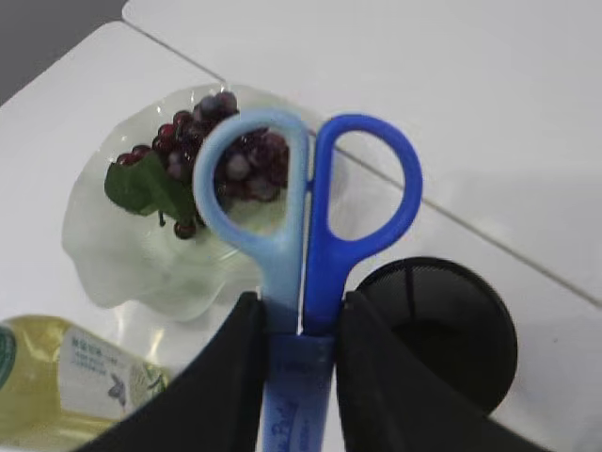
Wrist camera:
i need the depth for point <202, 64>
I'd estimate 51.8 centimetres.
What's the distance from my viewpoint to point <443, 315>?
30.0 centimetres from the camera.
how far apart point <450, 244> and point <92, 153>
Close to 37.1 centimetres.
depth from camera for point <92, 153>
About 48.9 centimetres.
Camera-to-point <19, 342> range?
It's roughly 22.7 centimetres from the lens.
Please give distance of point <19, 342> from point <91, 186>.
Approximately 20.2 centimetres.
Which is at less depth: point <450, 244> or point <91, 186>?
Point <450, 244> is closer.
